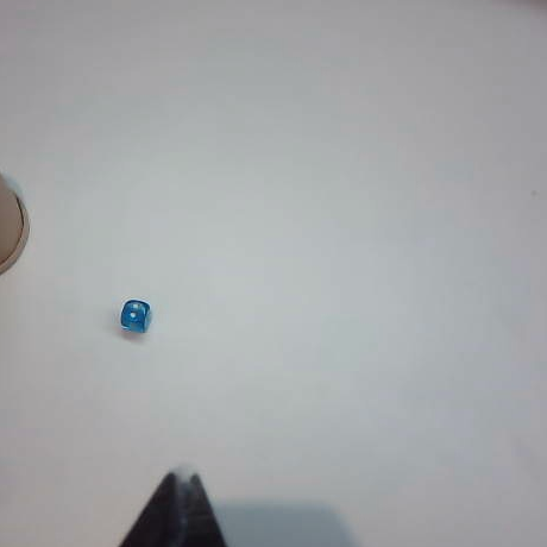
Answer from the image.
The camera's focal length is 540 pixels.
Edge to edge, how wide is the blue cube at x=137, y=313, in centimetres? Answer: Something like 1.4 centimetres.
